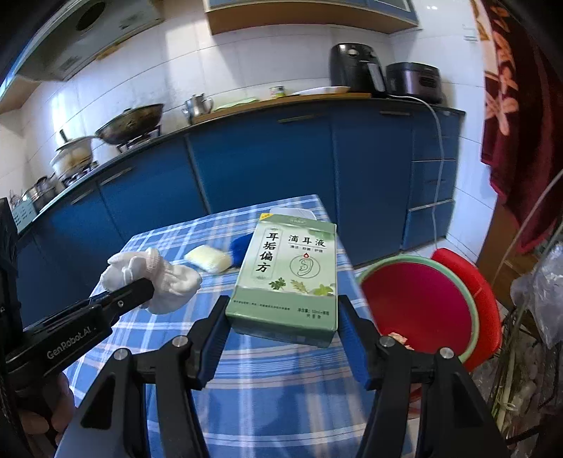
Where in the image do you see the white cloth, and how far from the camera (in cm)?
(162,278), 16.2 cm

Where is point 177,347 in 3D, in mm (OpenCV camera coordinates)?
(-41, 40, 70)

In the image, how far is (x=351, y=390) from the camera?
0.17 meters

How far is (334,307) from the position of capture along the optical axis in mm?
103

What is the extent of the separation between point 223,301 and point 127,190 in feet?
2.39

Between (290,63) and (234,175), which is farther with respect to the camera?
(290,63)

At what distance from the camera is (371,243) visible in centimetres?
95.4

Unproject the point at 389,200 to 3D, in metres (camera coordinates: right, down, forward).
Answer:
(0.469, -0.190, 0.845)

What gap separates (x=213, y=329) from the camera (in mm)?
86

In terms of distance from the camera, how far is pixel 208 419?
157 mm

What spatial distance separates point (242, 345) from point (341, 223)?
716 mm

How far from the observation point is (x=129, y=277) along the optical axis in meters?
0.14

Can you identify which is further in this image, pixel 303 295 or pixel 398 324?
pixel 398 324

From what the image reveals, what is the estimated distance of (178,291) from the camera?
166mm

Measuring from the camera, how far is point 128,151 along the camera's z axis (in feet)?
1.69

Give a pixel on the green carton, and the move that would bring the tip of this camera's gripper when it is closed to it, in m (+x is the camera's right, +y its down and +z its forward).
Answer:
(290, 277), offset (0.004, -0.019, -0.014)

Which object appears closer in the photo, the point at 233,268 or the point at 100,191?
the point at 233,268

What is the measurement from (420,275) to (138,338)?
51.7 centimetres

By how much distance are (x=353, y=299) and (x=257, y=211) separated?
318mm
